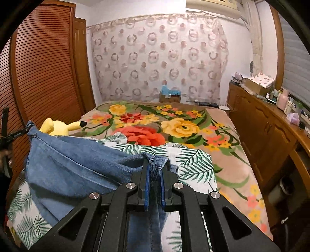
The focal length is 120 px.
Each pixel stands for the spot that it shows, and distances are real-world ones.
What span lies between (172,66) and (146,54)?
47.1 cm

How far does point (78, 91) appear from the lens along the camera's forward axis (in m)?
1.081

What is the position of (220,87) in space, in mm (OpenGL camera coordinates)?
(1170, 810, -1809)

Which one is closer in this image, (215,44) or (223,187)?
(223,187)

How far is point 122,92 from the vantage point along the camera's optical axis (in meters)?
2.139

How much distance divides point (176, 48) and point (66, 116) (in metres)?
1.790

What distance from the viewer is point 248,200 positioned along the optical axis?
1.149 ft

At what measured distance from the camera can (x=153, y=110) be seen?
3.535 ft

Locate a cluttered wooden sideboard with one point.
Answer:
[267,124]

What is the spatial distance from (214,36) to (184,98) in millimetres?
1246

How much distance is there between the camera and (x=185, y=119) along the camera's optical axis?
0.938m

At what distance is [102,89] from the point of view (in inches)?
84.85

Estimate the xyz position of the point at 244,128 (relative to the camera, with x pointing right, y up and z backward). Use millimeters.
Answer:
(1184, 92, -1303)

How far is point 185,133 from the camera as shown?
785mm

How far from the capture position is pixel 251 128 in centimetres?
112.6

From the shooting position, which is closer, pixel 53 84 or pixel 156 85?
pixel 53 84

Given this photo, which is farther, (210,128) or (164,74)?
(164,74)

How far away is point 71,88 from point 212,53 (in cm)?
202.2
